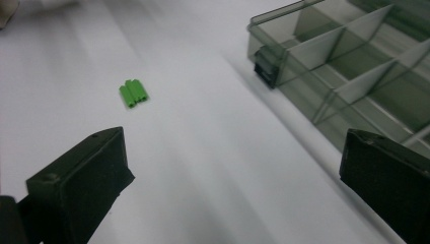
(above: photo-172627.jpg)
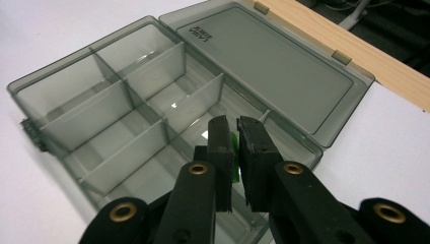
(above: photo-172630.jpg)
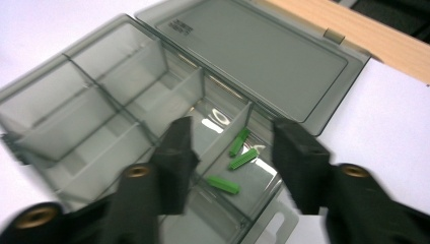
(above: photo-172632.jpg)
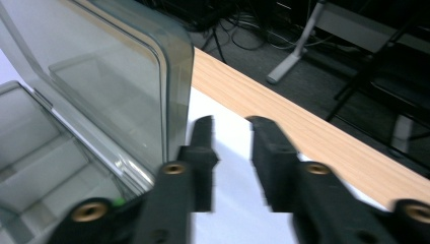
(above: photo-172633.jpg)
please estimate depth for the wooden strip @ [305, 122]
The wooden strip @ [305, 122] lies at roughly 31.6 centimetres from the camera.
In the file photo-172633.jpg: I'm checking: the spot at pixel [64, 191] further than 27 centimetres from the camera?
No.
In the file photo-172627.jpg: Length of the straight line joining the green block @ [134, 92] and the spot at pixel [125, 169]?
The green block @ [134, 92] and the spot at pixel [125, 169] sit about 12.1 centimetres from each other.
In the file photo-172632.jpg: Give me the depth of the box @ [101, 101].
The camera is separated from the box @ [101, 101] by 17.7 centimetres.
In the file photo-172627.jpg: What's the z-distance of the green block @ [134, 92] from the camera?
In camera coordinates, the green block @ [134, 92] has a depth of 19.2 centimetres.
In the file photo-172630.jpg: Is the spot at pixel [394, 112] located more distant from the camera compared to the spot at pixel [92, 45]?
Yes.
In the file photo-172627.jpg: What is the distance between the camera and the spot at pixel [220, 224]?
The estimated depth of the spot at pixel [220, 224] from the camera is 14.0 centimetres.
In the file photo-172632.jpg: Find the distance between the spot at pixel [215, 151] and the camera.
The depth at the spot at pixel [215, 151] is 16.2 centimetres.
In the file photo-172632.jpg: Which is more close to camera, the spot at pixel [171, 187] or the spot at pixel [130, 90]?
Of the spot at pixel [171, 187] and the spot at pixel [130, 90], the one in front from the camera's view is the spot at pixel [171, 187].
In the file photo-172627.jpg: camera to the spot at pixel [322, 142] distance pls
Measured from the camera, the spot at pixel [322, 142] is 17.1 centimetres away.
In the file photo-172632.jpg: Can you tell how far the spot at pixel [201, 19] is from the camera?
Along the camera's viewing axis, the spot at pixel [201, 19] is 24.7 centimetres out.
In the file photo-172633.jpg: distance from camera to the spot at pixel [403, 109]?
Measured from the camera, the spot at pixel [403, 109] is 77.9 centimetres away.
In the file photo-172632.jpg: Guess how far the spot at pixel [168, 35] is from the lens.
From where the picture was taken, the spot at pixel [168, 35] is about 22.1 centimetres away.
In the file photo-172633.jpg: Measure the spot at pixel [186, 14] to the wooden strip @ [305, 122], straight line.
The actual distance between the spot at pixel [186, 14] and the wooden strip @ [305, 122] is close to 144.4 centimetres.
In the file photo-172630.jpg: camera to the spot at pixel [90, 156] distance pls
Relative to the camera, the spot at pixel [90, 156] sits at a depth of 17.9 centimetres.
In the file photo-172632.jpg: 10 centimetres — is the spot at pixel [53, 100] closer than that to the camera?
No.
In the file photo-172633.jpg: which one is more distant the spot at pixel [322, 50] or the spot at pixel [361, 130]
Checking the spot at pixel [322, 50] against the spot at pixel [361, 130], the farther from the camera turns out to be the spot at pixel [322, 50].
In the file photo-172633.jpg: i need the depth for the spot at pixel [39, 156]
The distance from the camera to the spot at pixel [39, 156] comes out to 20.9 centimetres.
